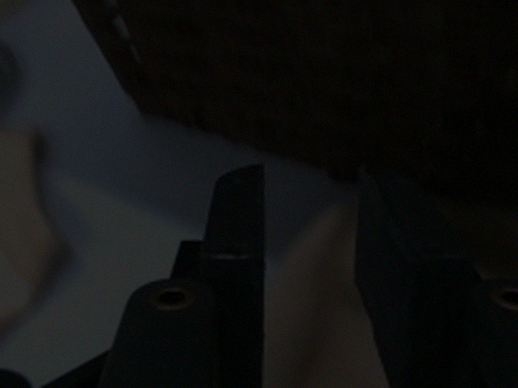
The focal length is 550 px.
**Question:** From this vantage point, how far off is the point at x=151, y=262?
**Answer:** 6.6 inches.

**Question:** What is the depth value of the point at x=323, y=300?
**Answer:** Estimated at 5.0 inches.

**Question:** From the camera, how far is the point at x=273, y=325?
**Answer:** About 4.9 inches.

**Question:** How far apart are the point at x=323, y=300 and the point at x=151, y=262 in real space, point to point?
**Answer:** About 2.5 inches.

